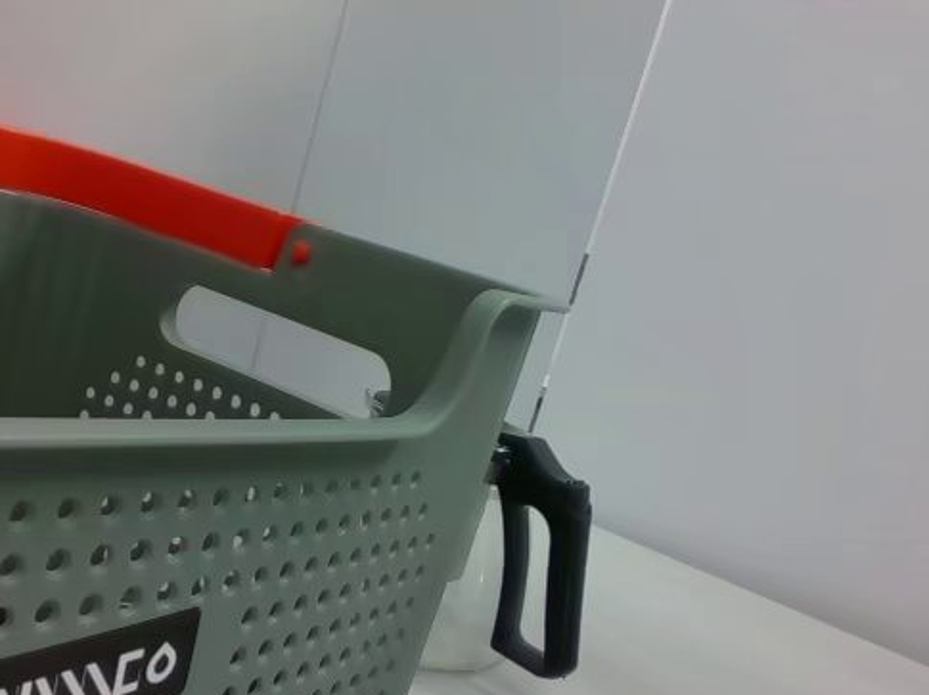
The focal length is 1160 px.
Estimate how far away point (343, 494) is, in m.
0.286
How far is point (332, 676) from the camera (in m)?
0.314
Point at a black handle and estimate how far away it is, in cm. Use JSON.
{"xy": [533, 481], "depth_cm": 53.4}
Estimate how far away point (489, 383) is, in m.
0.328
